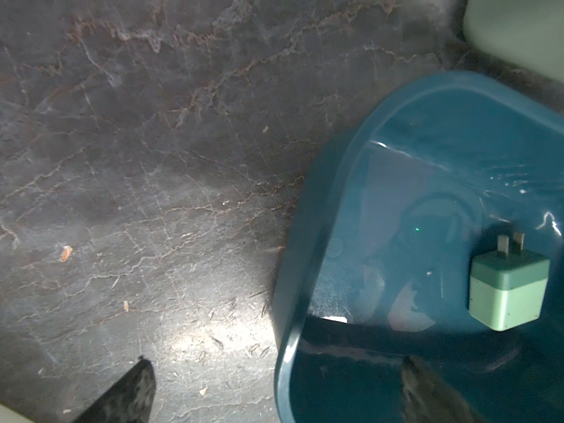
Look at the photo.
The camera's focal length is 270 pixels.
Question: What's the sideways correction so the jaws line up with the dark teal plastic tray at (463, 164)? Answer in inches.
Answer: For the dark teal plastic tray at (463, 164): 4.8 in right.

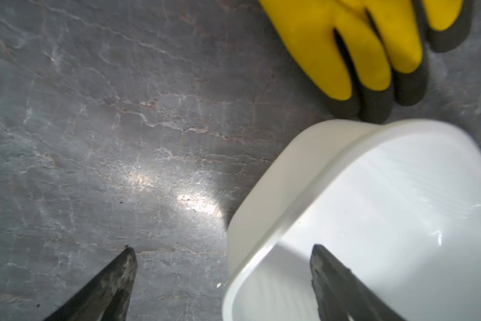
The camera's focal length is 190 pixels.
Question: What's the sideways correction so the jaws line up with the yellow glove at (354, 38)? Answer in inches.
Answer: For the yellow glove at (354, 38): 2.9 in right.

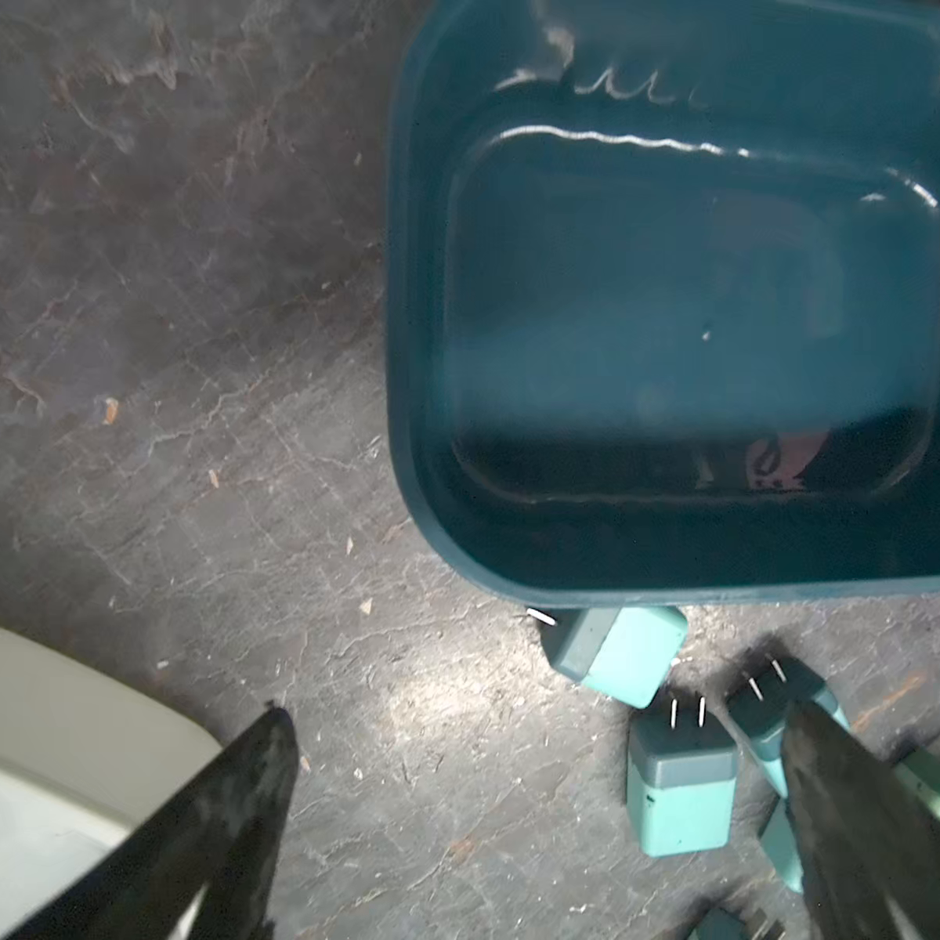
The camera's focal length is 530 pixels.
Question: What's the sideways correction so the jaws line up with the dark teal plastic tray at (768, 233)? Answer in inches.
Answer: For the dark teal plastic tray at (768, 233): 3.8 in right.

